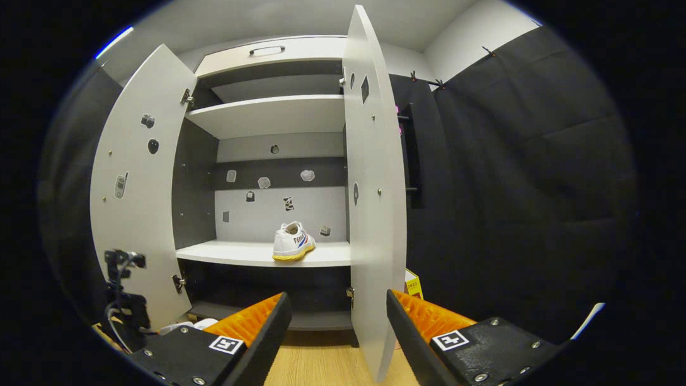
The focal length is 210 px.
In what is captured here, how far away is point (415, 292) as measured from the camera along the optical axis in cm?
48.7

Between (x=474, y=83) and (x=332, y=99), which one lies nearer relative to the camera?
(x=332, y=99)

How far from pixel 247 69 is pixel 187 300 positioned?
2.641ft

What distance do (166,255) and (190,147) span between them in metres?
0.381

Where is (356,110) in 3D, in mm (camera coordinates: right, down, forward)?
(26, -165, 329)

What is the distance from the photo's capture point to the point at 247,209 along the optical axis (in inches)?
27.56

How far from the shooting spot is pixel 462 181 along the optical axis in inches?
35.26

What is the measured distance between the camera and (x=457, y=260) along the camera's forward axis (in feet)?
2.806

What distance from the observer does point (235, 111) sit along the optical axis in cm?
49.2

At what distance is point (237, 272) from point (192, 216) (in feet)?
0.970

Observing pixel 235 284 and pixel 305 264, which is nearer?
pixel 305 264

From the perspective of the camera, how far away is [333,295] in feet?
1.893

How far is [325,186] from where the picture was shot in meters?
0.745

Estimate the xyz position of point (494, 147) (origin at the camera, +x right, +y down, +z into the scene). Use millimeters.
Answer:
(701, -245, 718)

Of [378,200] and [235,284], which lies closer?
[378,200]

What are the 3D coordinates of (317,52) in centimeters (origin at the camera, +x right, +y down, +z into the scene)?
(-6.9, -48.1, 46.5)

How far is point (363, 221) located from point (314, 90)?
637mm

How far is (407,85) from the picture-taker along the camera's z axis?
3.390 ft

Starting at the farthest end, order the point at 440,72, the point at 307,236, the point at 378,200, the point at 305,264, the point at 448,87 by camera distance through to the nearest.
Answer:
1. the point at 440,72
2. the point at 448,87
3. the point at 307,236
4. the point at 305,264
5. the point at 378,200

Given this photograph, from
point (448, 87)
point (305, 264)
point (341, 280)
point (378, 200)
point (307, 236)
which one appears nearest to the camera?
point (378, 200)

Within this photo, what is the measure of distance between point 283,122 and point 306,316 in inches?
27.08

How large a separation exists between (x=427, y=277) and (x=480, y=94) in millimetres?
1101

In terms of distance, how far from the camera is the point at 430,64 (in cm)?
159.2
